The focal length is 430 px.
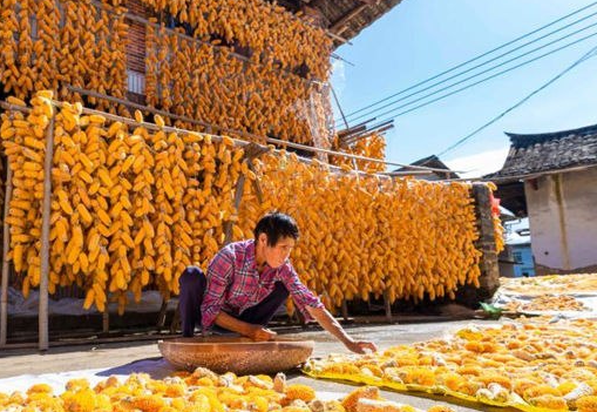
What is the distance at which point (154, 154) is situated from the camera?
14.1 ft

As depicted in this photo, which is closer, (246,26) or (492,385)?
(492,385)

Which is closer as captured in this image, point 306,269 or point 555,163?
point 306,269

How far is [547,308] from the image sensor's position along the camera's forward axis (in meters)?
6.94

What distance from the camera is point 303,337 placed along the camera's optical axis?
176 inches

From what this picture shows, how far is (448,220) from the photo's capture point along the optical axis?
7.28 m

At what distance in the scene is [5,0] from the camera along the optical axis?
5731mm

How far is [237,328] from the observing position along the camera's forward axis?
274 centimetres

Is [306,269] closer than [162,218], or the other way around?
[162,218]

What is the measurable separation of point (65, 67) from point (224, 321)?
537 cm

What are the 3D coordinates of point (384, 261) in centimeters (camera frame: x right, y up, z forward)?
(119, -82, 635)

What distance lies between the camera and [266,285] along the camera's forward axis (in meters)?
2.97

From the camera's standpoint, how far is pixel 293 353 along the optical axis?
8.09 ft

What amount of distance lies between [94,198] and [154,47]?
464 cm

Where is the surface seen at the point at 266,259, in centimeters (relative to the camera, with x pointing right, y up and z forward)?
(-21, -35, 276)

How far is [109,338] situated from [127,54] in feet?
16.5

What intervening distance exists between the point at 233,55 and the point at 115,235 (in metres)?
5.79

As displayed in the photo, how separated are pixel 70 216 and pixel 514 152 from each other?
20481 mm

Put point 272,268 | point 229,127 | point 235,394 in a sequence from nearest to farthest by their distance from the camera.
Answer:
point 235,394 < point 272,268 < point 229,127

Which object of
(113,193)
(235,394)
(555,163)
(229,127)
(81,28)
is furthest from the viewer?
(555,163)

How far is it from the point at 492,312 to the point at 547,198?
38.0 ft

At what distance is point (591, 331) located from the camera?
413 cm

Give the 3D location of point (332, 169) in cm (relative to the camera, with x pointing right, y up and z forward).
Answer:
(45, 49, 632)
